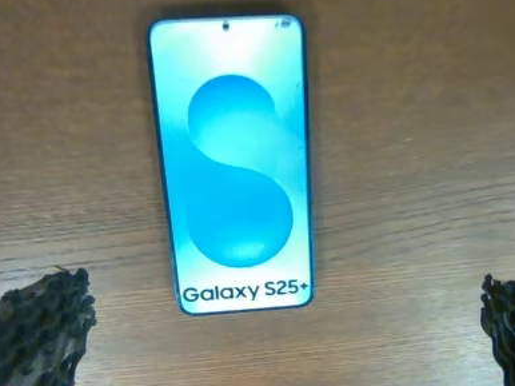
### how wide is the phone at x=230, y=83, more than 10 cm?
no

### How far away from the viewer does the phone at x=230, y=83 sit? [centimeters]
roughly 21.3 cm

